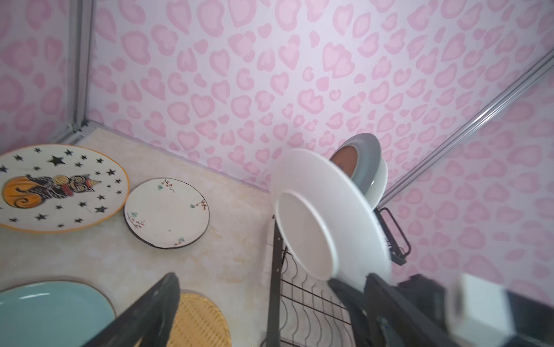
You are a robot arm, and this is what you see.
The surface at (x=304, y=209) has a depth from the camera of 8.4 in.
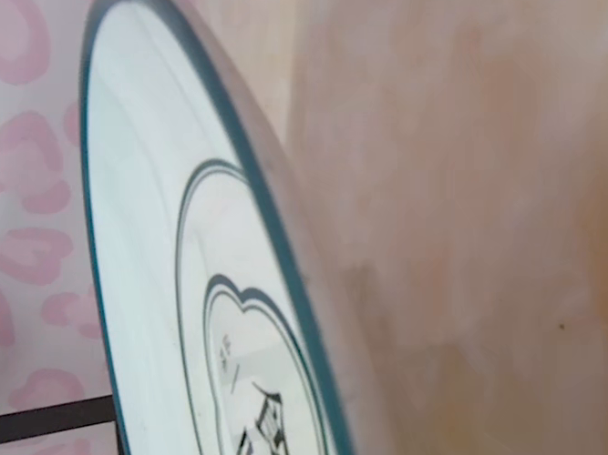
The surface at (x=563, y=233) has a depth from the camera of 5.3 in.
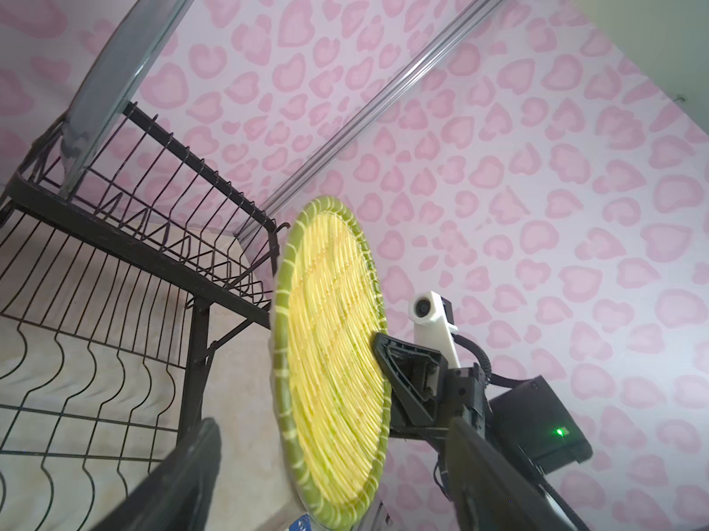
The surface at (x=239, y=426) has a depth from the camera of 20.2 in.
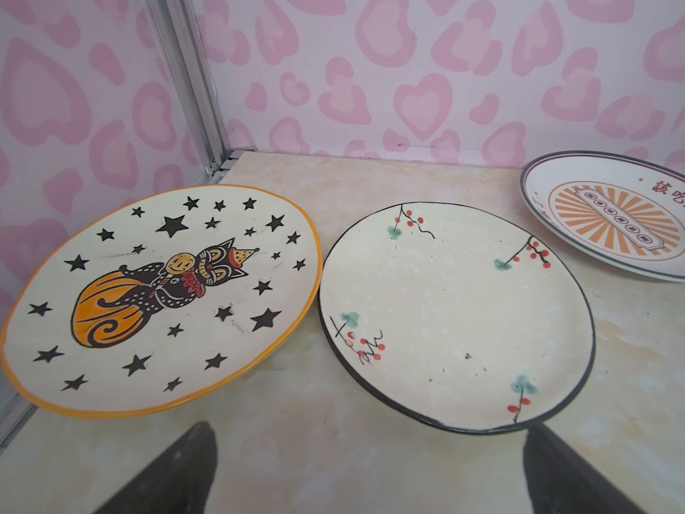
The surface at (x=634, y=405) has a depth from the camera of 7.4 in.
